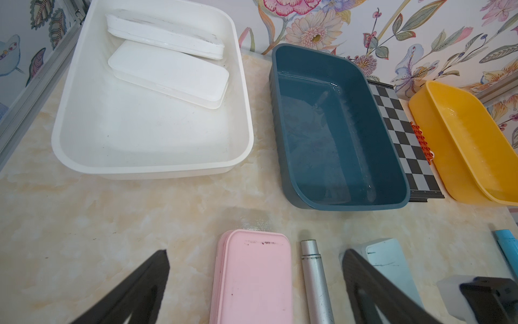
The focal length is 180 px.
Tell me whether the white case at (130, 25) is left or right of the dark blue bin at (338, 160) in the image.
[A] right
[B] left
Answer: B
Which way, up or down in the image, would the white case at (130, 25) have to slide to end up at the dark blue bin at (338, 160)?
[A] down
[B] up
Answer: A
